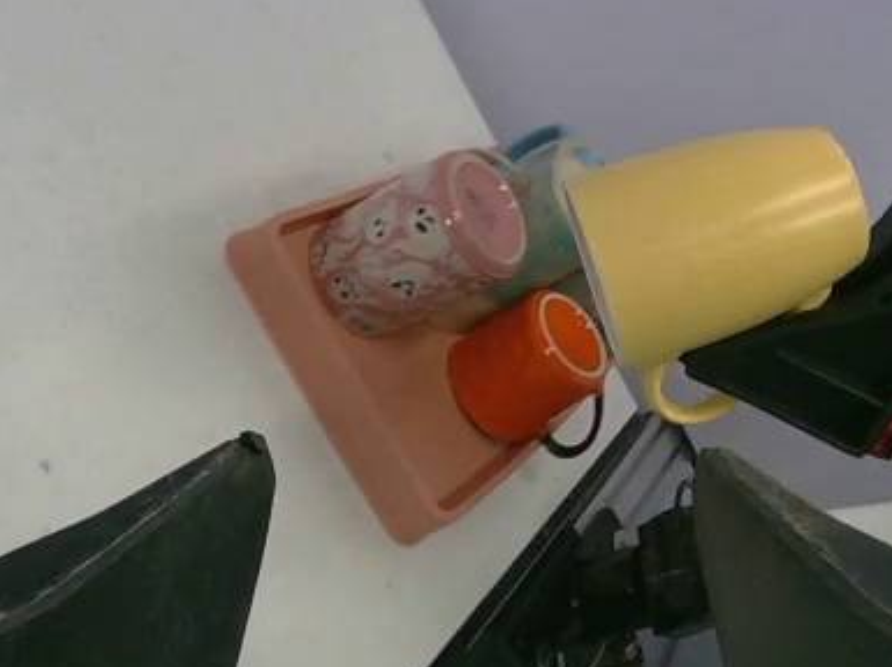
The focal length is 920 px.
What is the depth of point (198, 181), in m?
0.561
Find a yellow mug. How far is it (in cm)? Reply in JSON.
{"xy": [710, 237], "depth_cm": 31.1}
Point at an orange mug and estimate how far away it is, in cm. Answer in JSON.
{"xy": [529, 360], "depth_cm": 62.6}
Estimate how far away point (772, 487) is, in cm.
11.9
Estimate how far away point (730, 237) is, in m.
0.311
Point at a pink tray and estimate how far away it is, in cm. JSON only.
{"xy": [381, 399], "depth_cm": 60.1}
